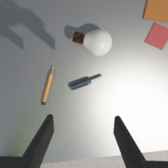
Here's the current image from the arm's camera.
**Operator here: in the gripper camera, should I jog up or down to aim at the tile seen at x=158, y=36?**
up

**Operator here: in the gripper camera, should I jog up or down to aim at the bulb?**
up

**Under 9 cm from my fingertips to the screwdriver? (yes/no)**
no

**is the bulb more right than the gripper fingers
(yes/no)**
yes

**what depth is the tile seen at x=158, y=36 at
Report lengths in cm.**
approximately 26.1 cm

**How far does the hand have to reach forward to get level with the bulb in cm?**
approximately 13.2 cm

**Give me the side offset to the tile seen at x=158, y=36, measured from the fingertips. Report lengths in cm.**
16.8 cm to the right

